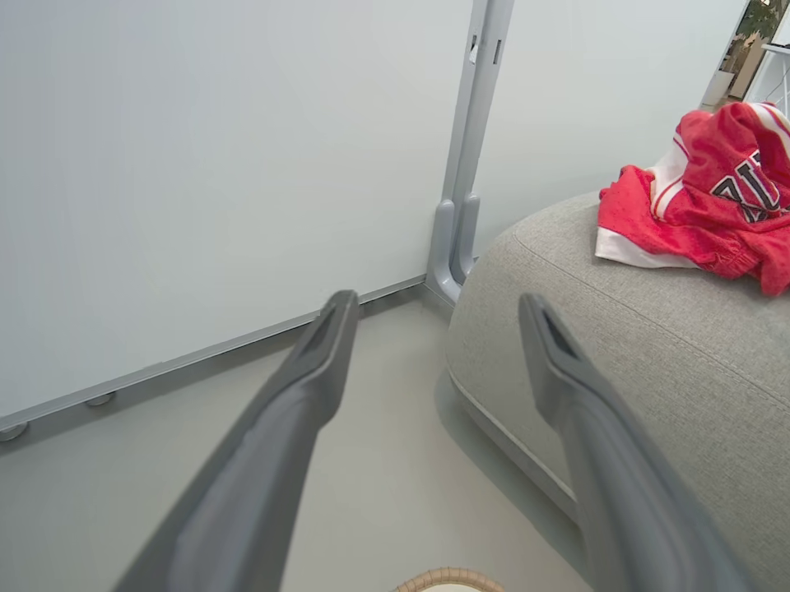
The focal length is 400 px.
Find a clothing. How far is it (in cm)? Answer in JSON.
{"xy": [722, 222], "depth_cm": 35.8}
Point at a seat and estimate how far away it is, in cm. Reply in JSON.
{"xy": [722, 395], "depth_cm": 31.3}
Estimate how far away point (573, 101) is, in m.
0.83
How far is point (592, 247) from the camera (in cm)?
42.3
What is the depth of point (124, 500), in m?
0.46
